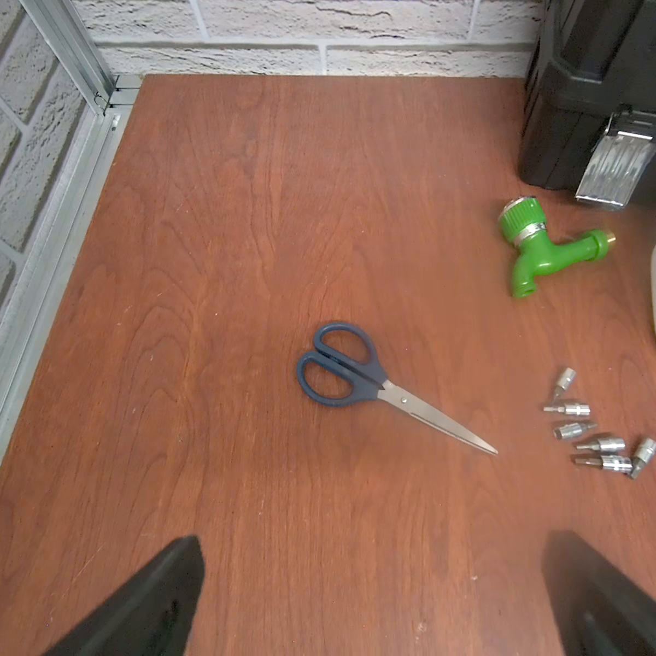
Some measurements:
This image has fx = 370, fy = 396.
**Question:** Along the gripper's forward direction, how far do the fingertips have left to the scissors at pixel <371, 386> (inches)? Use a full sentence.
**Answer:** The gripper's remaining advance to be level with the scissors at pixel <371, 386> is 7.2 inches.

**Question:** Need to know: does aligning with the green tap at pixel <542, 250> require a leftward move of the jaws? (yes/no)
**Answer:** No.

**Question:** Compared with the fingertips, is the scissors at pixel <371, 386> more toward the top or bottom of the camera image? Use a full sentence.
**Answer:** The scissors at pixel <371, 386> is nearer the top of the camera image than the fingertips.

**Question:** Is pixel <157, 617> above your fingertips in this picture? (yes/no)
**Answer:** No.

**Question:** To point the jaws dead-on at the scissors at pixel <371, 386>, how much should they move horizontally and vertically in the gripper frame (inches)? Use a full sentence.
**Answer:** Aligning the claw with the scissors at pixel <371, 386> in the gripper's frame takes 0.2 inches to the left and 3.0 inches down.

